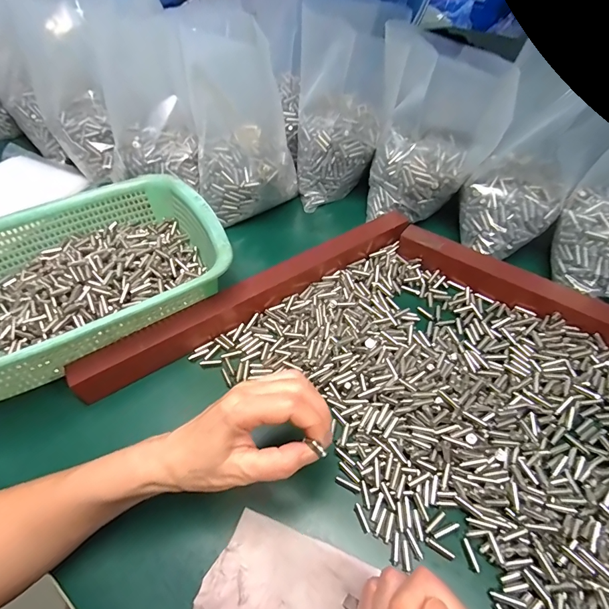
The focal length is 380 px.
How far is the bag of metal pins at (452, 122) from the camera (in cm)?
45.1
